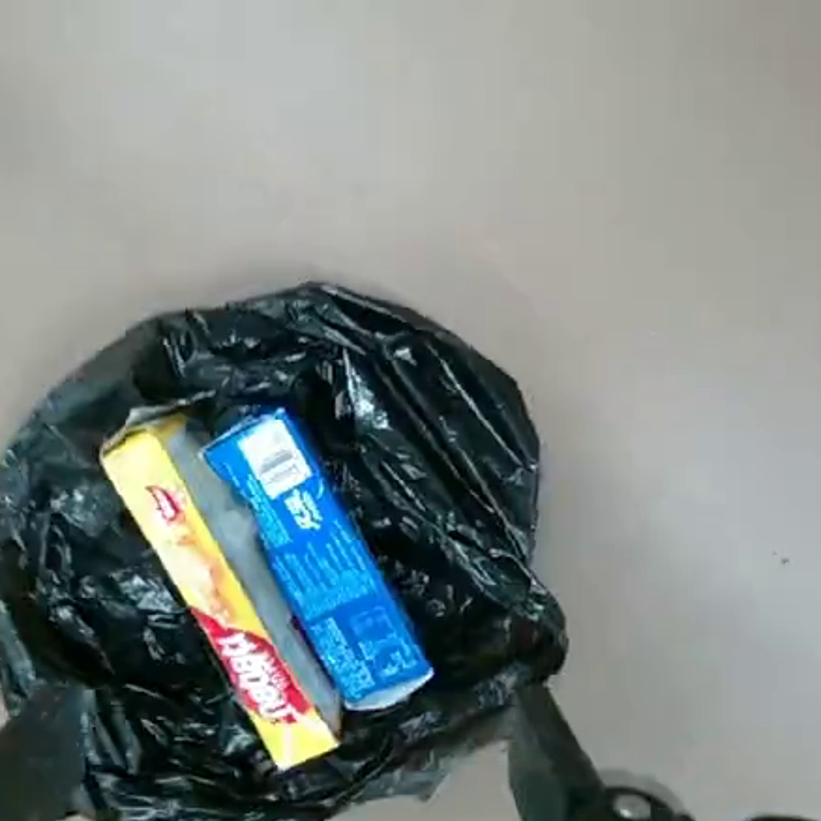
### If this photo were mirrored horizontally, which would appear on the left, the blue pack located at (338, 591) or the yellow pack located at (137, 458)?
the blue pack

### If you cropped inward from the left edge of this photo, which would be cut off first, the blue pack located at (338, 591) or the yellow pack located at (137, 458)?
the yellow pack

